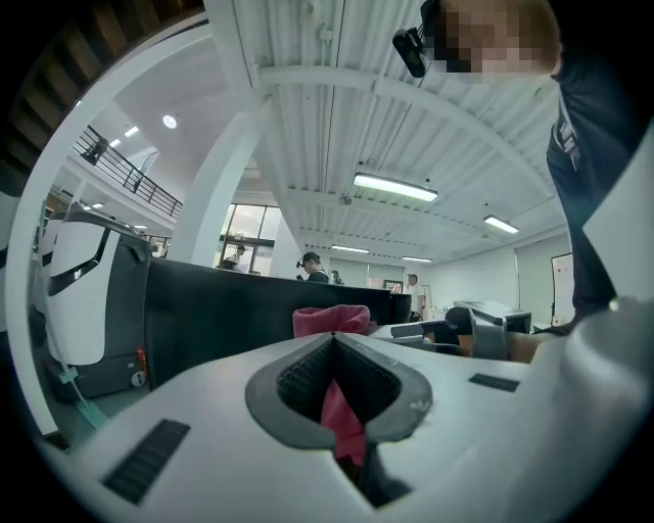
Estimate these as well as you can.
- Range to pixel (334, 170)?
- Somewhere near 7.1 ft.
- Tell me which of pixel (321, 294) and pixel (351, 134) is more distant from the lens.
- That would be pixel (351, 134).
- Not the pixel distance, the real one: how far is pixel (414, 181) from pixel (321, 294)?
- The distance is about 8.6 ft.
